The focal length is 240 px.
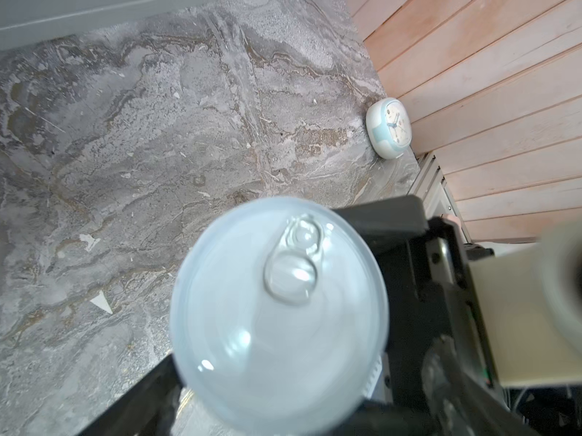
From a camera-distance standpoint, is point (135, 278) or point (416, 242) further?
point (135, 278)

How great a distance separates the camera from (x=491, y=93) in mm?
460

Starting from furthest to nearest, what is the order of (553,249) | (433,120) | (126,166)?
(433,120), (126,166), (553,249)

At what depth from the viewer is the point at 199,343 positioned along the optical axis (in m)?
0.077

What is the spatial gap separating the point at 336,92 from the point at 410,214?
0.345 m

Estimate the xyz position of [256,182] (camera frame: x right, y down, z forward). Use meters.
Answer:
(-0.042, -0.040, 0.303)

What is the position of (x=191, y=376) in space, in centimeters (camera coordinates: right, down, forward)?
(-2.9, 4.5, 7.4)

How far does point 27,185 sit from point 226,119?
177mm

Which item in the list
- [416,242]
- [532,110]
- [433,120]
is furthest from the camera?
[433,120]

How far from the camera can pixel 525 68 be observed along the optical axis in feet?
1.362

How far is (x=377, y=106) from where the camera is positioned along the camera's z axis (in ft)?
1.384

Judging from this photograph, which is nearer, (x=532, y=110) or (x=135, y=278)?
(x=135, y=278)

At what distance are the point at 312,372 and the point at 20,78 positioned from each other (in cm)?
28.6

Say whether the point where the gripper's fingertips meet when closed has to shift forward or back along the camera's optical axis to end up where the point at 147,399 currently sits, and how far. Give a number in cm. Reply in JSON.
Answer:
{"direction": "back", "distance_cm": 2.2}

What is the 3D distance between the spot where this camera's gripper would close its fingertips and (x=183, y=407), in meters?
0.208

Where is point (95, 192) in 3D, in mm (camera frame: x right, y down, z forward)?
(-165, -20, 216)

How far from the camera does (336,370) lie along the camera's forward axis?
0.277 feet

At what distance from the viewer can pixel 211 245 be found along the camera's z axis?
0.291ft

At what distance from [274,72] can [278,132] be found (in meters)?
0.079

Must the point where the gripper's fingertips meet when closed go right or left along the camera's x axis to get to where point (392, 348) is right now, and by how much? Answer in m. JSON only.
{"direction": "right", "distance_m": 0.051}

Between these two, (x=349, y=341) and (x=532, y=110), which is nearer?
(x=349, y=341)

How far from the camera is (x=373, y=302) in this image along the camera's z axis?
9.3 cm

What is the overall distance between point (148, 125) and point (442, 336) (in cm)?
28.1

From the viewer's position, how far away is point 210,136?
0.912 ft

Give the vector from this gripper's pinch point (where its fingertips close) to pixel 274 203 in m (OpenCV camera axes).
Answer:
(-0.010, -0.059, 0.006)

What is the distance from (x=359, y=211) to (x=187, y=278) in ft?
0.264

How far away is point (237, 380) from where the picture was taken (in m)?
0.076
